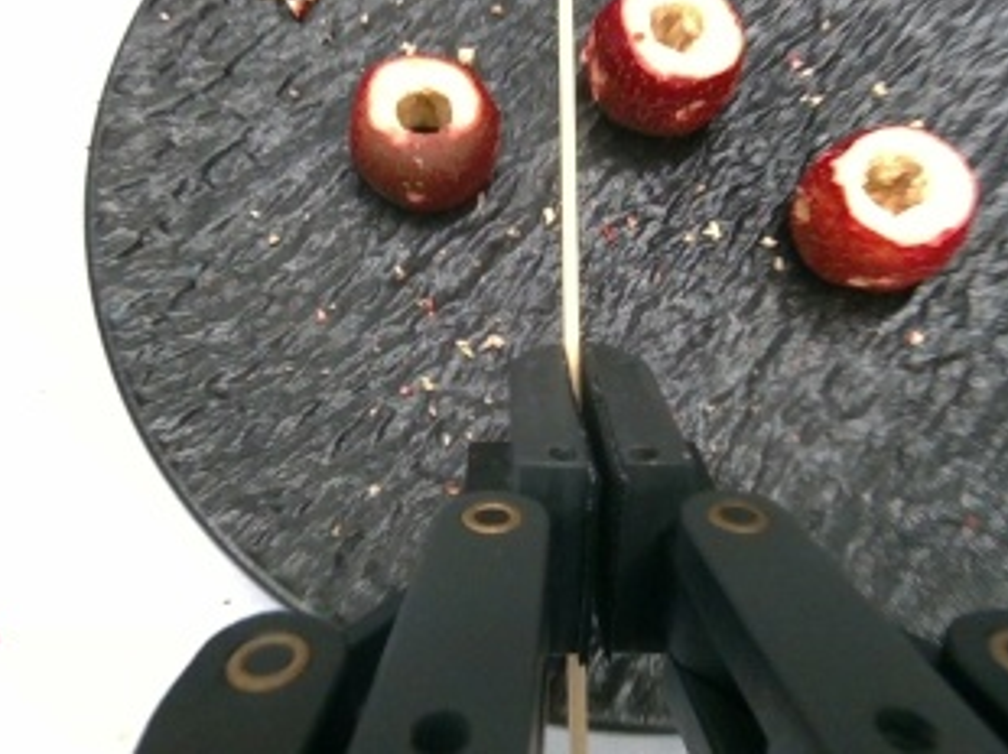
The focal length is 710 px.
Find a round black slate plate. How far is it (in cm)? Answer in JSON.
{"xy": [928, 414], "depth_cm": 13.2}
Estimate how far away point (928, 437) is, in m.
0.131
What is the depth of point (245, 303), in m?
0.133
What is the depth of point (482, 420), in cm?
13.3
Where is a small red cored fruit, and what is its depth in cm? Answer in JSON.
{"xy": [427, 115], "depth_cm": 13.9}
